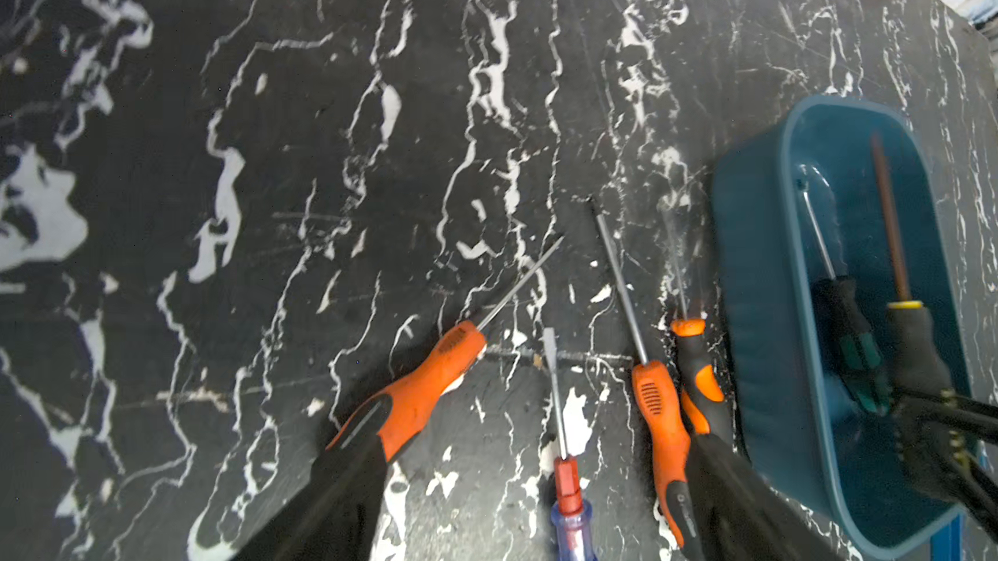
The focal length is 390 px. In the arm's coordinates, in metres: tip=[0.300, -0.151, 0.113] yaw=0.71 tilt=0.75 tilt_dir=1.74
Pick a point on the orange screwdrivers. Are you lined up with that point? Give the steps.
Orange screwdrivers: at (416, 396)
Where the gripper would land if it went straight down: (453, 386)
Error right in the picture: about -0.017 m
Error up in the picture: about -0.001 m
Picture right, in the arm's axes = (cos(yaw), sin(yaw)) = (cos(0.71), sin(0.71)) = (0.758, 0.652)
Picture up, in the arm's axes = (-sin(yaw), cos(yaw)) = (-0.652, 0.758)
Move = error right * picture right + error up * picture up = -0.017 * (0.758, 0.652) + (-0.001) * (-0.652, 0.758) = (-0.012, -0.012) m
Target = tip + move = (0.300, -0.151) + (-0.012, -0.012) = (0.288, -0.163) m
Distance to move = sqrt((-0.012)^2 + (-0.012)^2) = 0.017 m
Lined up (within 0.02 m)? 0.017 < 0.02, so yes
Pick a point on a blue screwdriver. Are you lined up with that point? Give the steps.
Blue screwdriver: at (576, 534)
Where the gripper would land if it went straight down: (453, 386)
Error right in the picture: about 0.061 m
Error up in the picture: about -0.068 m
Picture right, in the arm's axes = (cos(yaw), sin(yaw)) = (cos(0.71), sin(0.71)) = (0.758, 0.652)
Picture up, in the arm's axes = (-sin(yaw), cos(yaw)) = (-0.652, 0.758)
Move = error right * picture right + error up * picture up = 0.061 * (0.758, 0.652) + (-0.068) * (-0.652, 0.758) = (0.091, -0.012) m
Target = tip + move = (0.300, -0.151) + (0.091, -0.012) = (0.391, -0.163) m
Distance to move = sqrt(0.091^2 + (-0.012)^2) = 0.092 m
Lined up (within 0.02 m)? 0.092 >= 0.02, so no
